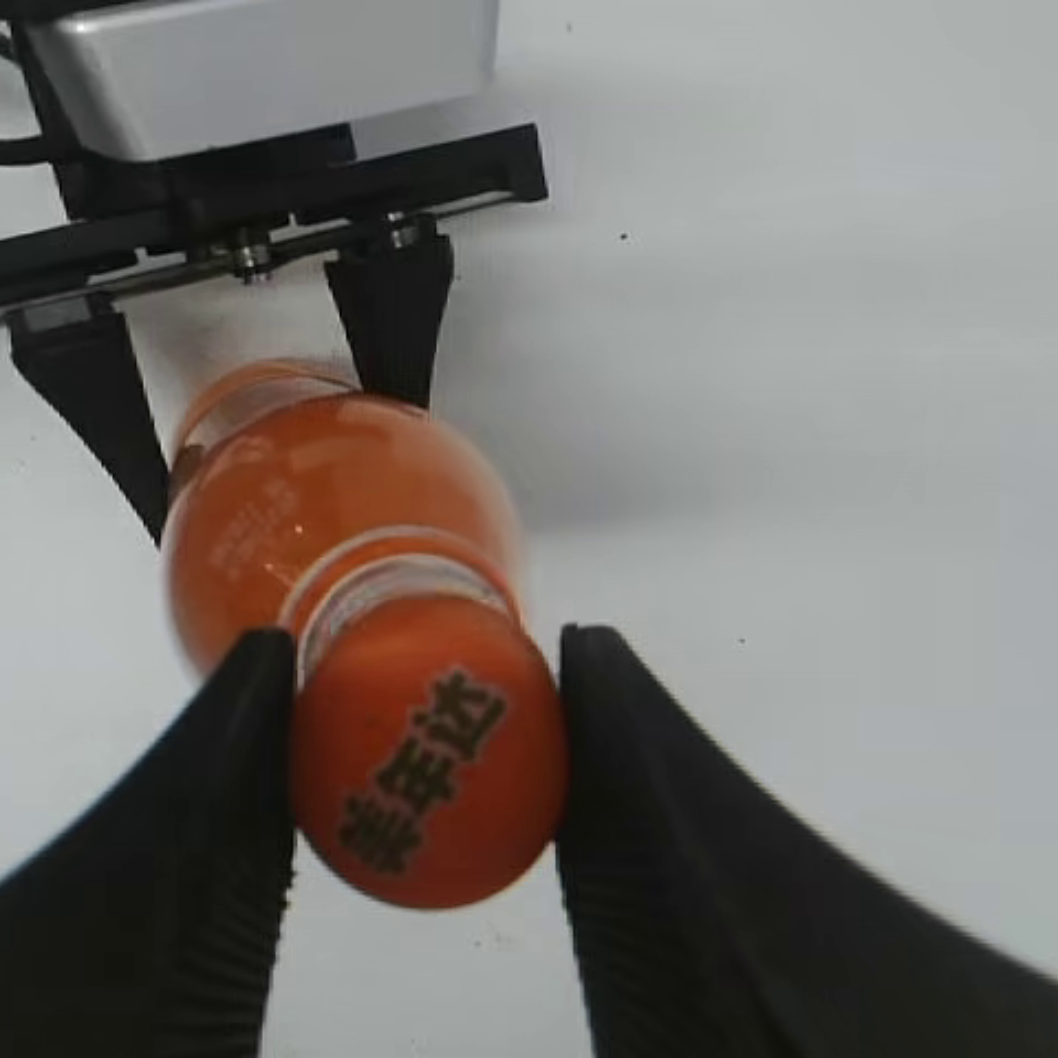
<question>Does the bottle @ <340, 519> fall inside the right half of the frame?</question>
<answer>no</answer>
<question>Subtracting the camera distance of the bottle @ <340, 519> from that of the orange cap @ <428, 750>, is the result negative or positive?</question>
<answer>negative</answer>
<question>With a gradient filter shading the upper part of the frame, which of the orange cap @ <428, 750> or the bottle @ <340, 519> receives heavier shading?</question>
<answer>the bottle</answer>
